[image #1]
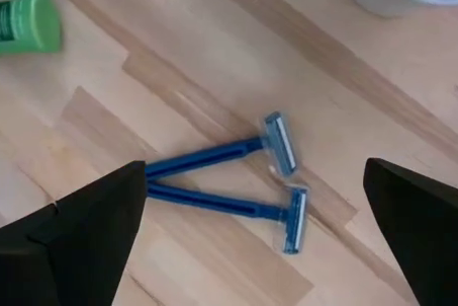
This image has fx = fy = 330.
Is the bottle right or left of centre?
Left.
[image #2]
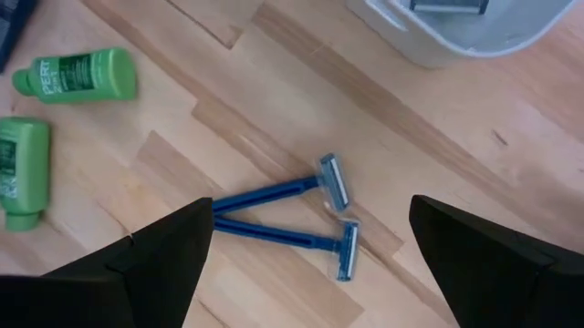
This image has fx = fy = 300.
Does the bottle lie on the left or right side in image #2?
Left.
